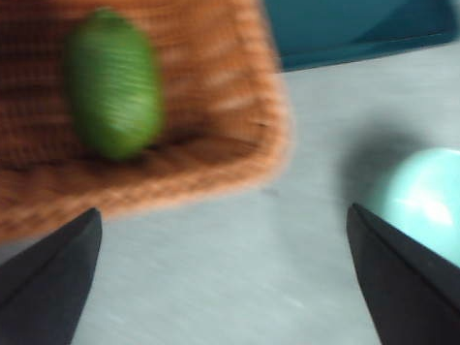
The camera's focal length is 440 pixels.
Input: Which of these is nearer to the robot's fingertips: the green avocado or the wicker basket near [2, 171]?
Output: the green avocado
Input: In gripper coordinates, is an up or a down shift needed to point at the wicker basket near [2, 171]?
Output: down
